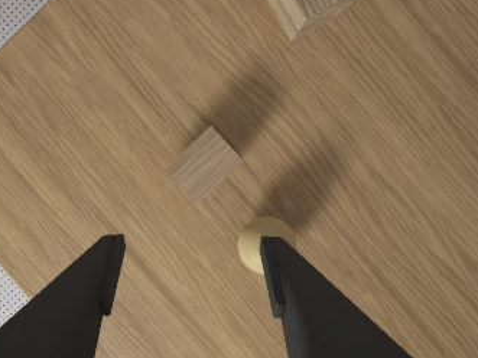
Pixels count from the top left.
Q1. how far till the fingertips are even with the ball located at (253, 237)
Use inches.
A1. 4.3

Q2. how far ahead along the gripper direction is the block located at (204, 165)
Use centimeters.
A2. 13.9

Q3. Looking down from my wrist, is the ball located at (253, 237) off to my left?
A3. no

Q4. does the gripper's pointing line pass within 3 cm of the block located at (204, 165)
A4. no

